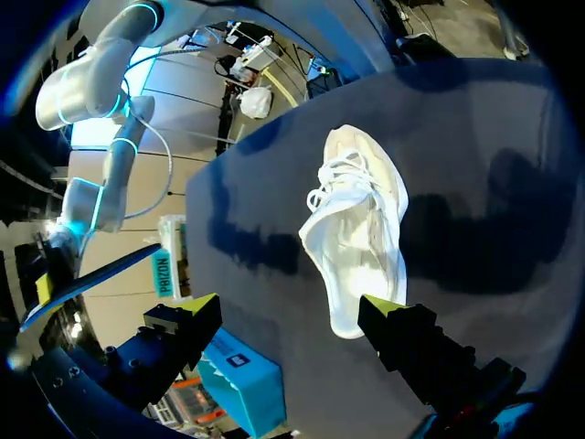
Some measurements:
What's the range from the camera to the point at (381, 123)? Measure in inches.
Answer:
About 10.1 inches
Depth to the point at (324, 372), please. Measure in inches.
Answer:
About 12.9 inches
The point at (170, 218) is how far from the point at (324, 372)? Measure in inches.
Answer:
About 64.2 inches
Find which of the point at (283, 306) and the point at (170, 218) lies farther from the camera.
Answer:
The point at (170, 218)
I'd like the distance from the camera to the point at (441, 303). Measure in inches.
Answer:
About 7.7 inches
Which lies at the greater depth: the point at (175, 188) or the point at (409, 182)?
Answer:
The point at (175, 188)
